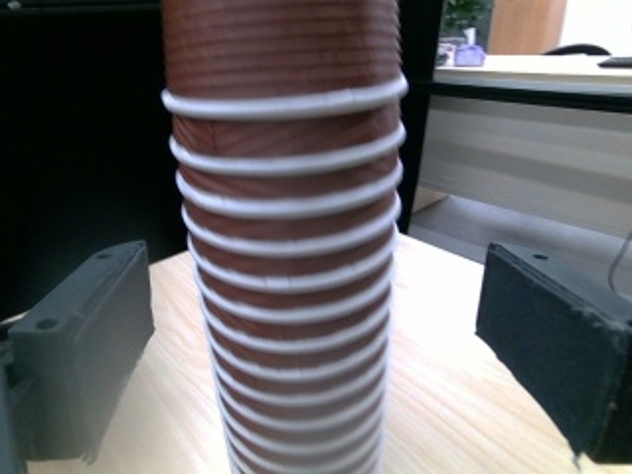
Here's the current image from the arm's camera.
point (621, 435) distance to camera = 7.6 centimeters
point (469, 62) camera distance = 174.2 centimeters
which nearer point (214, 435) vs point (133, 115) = point (214, 435)
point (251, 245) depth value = 14.7 centimeters
